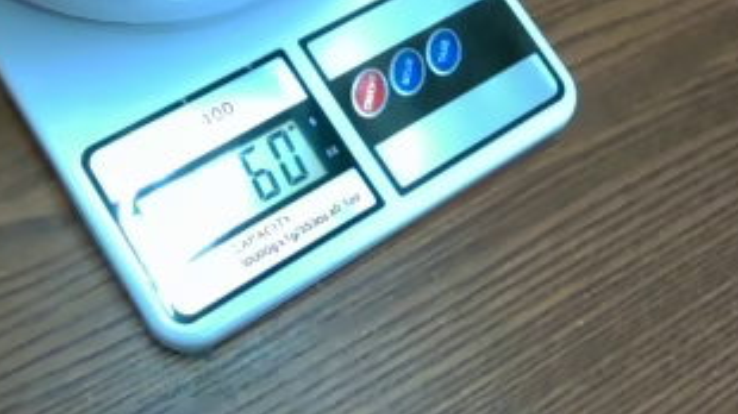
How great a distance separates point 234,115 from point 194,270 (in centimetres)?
4.6

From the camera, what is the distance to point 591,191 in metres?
0.257

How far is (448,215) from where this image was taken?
243 mm

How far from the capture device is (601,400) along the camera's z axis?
231 mm

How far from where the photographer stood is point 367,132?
22.8cm

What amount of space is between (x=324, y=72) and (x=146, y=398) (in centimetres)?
10.6

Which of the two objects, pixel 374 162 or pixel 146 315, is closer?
pixel 146 315

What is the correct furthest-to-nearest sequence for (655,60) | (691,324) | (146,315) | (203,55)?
(655,60)
(691,324)
(203,55)
(146,315)

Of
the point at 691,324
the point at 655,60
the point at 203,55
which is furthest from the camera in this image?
the point at 655,60

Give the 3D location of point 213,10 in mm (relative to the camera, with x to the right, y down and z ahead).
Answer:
(-45, -56, 220)

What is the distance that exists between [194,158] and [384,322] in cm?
7.2

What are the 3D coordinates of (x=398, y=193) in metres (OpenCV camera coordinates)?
(0.008, -0.004, 0.225)

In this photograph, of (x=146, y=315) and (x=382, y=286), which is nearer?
(x=146, y=315)

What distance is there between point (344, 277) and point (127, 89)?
8.3 centimetres

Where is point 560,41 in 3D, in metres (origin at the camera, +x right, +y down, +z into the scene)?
(0.065, -0.057, 0.277)

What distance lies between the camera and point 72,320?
20.7cm

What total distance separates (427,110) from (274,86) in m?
0.046

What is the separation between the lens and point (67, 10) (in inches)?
8.35

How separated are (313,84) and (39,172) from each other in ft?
0.279

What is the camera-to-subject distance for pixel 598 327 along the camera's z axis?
0.785 feet

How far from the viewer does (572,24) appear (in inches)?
11.06

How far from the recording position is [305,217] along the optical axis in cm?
21.6

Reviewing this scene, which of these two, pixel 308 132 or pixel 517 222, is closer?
pixel 308 132
